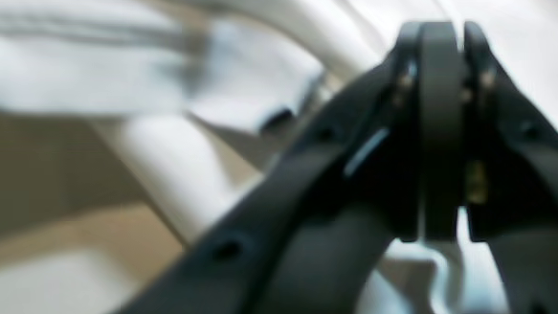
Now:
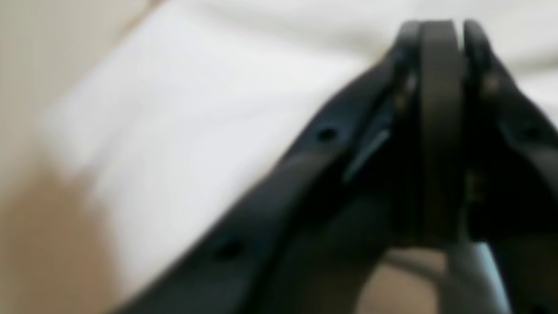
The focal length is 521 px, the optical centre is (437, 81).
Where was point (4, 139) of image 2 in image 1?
out of view
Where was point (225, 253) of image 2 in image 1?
on the gripper
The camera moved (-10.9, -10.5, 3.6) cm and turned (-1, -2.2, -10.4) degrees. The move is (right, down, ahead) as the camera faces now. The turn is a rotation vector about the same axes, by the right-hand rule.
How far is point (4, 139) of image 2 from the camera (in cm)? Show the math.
Match in image 1: out of view, so can't triangulate
Estimated depth ≈ 14.1 cm
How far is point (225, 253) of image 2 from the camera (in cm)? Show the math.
Match in image 1: it moves with the camera, so can't triangulate
Estimated depth ≈ 6.3 cm
